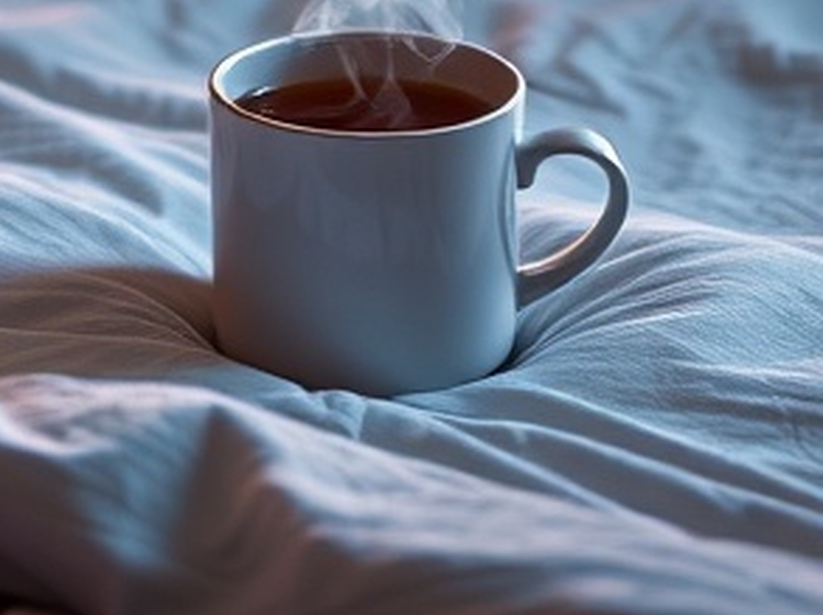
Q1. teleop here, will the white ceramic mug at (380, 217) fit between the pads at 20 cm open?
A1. Yes.

